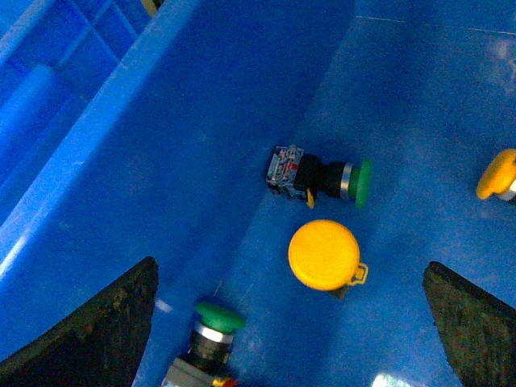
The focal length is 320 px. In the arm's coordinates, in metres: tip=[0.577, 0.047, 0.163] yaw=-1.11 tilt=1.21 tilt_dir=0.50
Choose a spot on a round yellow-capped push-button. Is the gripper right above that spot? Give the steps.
Round yellow-capped push-button: pixel (325, 254)
Spot straight below the gripper: (286, 370)
Error right in the picture ≈ 0.026 m
Error up in the picture ≈ 0.050 m
Picture right, in the arm's axes = (cos(yaw), sin(yaw)) = (cos(-1.11), sin(-1.11)) = (0.445, -0.896)
Picture up, in the arm's axes = (-sin(yaw), cos(yaw)) = (0.896, 0.445)
Move = error right × picture right + error up × picture up = 0.026 × (0.445, -0.896) + 0.050 × (0.896, 0.445) = (0.056, -0.001) m
Goal = tip + move = (0.577, 0.047) + (0.056, -0.001) = (0.633, 0.046) m
Length of the move = √(0.056² + (-0.001)²) = 0.056 m
Lined up (within 0.02 m)? 0.056 ≥ 0.02, so no
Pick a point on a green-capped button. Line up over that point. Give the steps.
Green-capped button: pixel (323, 174)
Spot straight below the gripper: (286, 370)
Error right in the picture ≈ 0.034 m
Error up in the picture ≈ 0.122 m
Picture right, in the arm's axes = (cos(yaw), sin(yaw)) = (cos(-1.11), sin(-1.11)) = (0.445, -0.896)
Picture up, in the arm's axes = (-sin(yaw), cos(yaw)) = (0.896, 0.445)
Move = error right × picture right + error up × picture up = 0.034 × (0.445, -0.896) + 0.122 × (0.896, 0.445) = (0.124, 0.024) m
Goal = tip + move = (0.577, 0.047) + (0.124, 0.024) = (0.701, 0.071) m
Length of the move = √(0.124² + 0.024²) = 0.126 m
Lined up before moving (within 0.02 m)? 0.126 ≥ 0.02, so no
